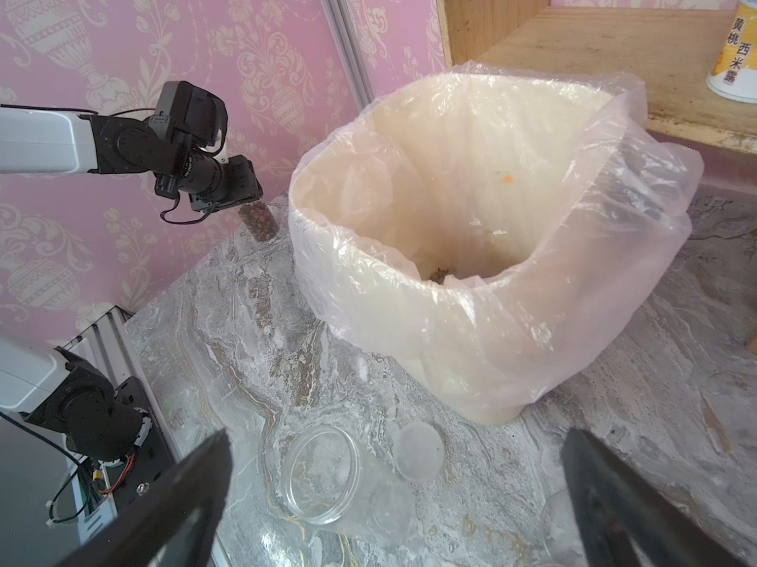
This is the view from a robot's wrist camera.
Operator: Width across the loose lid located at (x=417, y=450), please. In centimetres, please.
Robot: 5.7 cm
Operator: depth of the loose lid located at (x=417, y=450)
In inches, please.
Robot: 14.7 in
